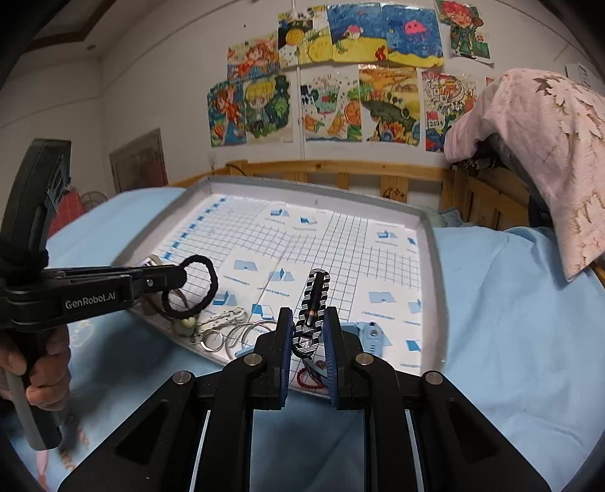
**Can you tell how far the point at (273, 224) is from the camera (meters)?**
0.299 meters.

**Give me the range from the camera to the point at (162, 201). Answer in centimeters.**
33.9 centimeters.

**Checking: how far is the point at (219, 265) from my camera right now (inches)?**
9.7 inches.

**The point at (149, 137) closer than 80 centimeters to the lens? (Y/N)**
N.

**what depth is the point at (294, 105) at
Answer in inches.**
35.9 inches.

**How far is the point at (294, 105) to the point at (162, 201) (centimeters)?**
85.2 centimeters.

